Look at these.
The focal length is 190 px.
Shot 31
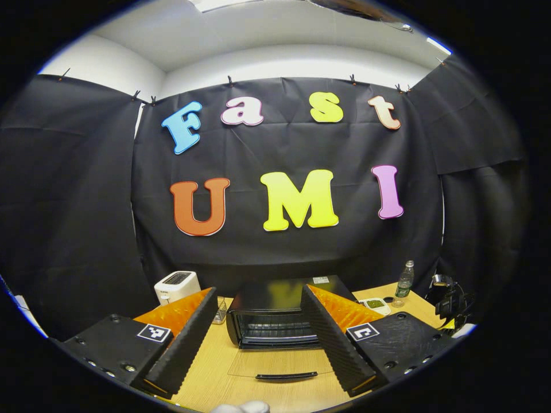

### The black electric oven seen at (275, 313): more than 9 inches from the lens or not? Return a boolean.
True

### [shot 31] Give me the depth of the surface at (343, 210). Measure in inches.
29.2

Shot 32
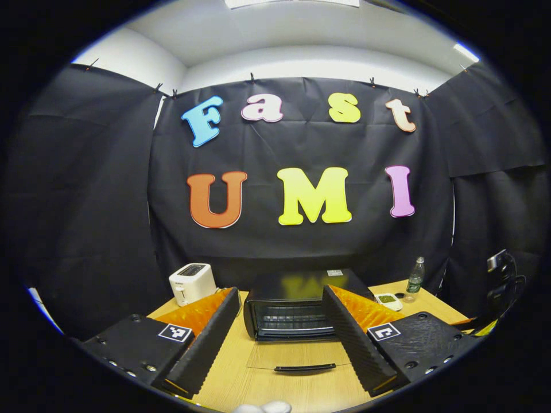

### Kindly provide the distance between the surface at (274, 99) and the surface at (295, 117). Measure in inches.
6.7

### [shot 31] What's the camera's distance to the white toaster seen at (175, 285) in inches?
19.2

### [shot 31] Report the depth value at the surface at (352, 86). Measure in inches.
30.7

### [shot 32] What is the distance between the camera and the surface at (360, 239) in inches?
28.5

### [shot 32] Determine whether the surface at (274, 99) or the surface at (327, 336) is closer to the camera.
surface at (327, 336)

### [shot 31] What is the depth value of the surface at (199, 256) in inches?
28.3

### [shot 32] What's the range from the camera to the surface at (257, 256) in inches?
29.2

